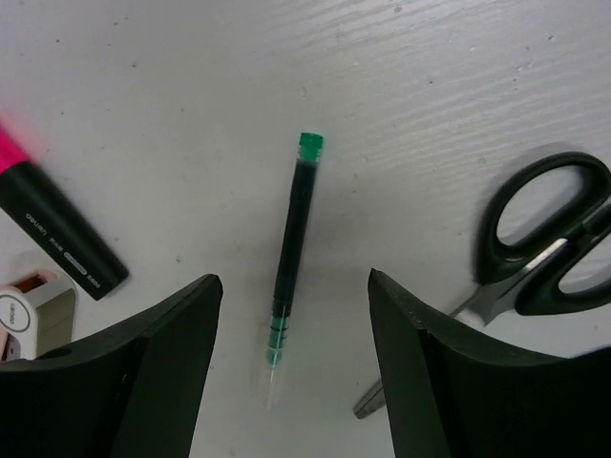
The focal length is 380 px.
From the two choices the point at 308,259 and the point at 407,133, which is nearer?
the point at 407,133

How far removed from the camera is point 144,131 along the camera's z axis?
0.561 feet

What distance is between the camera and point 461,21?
137 mm

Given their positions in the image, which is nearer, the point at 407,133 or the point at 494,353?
the point at 494,353

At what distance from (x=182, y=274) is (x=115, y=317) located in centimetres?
5.2

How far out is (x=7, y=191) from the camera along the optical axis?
0.576 ft

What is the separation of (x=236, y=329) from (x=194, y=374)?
8.3 centimetres

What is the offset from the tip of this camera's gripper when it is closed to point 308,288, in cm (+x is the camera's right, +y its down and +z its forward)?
(0.6, 0.8, 3.2)

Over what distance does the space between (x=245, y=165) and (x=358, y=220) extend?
0.056 m

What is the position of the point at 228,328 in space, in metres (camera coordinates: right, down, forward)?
(-0.041, 0.051, 0.196)

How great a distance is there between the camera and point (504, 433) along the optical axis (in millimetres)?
52

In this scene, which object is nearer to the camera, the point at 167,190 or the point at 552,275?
the point at 552,275

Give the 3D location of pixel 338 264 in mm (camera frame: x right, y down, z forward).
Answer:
(14, 15, 175)

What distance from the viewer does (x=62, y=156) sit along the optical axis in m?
0.182

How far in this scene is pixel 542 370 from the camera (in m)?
0.041

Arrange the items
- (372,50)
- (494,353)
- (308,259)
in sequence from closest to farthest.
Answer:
(494,353)
(372,50)
(308,259)

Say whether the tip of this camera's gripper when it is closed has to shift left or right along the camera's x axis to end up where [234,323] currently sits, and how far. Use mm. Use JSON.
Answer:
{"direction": "left", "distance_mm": 32}

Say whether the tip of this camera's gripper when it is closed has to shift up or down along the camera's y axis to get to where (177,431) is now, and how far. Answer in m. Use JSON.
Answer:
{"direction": "down", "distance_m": 0.034}

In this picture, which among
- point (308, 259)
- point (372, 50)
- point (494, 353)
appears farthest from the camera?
point (308, 259)

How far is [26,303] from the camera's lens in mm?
181

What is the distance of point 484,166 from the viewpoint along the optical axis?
0.495ft

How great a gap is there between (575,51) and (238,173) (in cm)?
13.8

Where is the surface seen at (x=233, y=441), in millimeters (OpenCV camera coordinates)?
(-43, 123, 220)

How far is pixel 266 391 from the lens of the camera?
0.671ft

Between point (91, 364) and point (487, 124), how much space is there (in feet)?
0.492

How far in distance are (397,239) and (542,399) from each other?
0.408ft

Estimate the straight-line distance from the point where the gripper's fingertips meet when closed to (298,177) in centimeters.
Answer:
4.3
